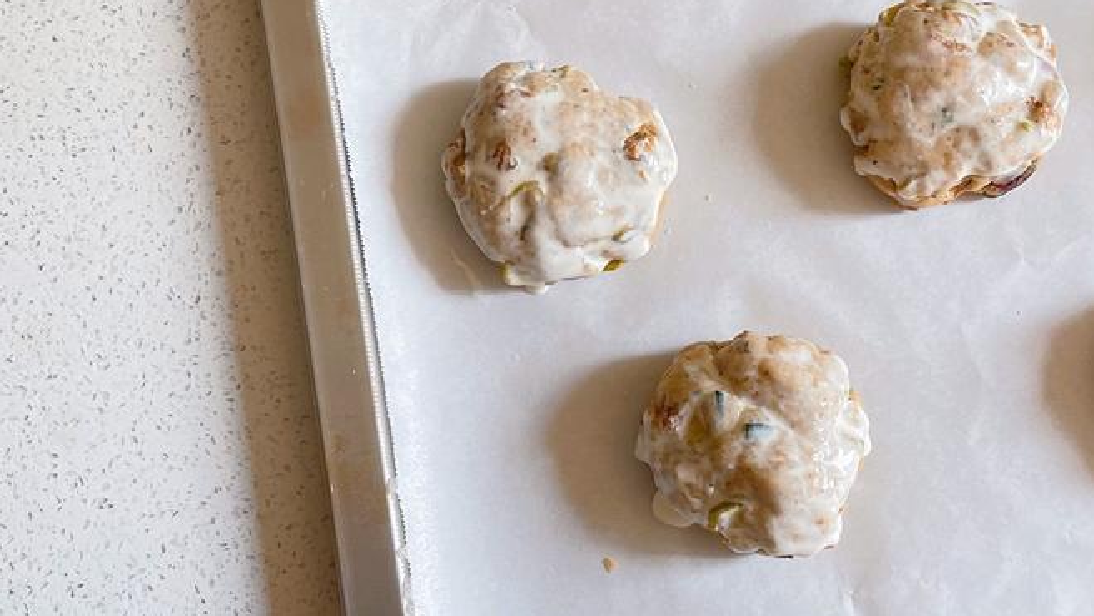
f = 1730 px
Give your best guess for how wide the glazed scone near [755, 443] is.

6.0 centimetres.

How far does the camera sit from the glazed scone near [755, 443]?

46.9 centimetres.

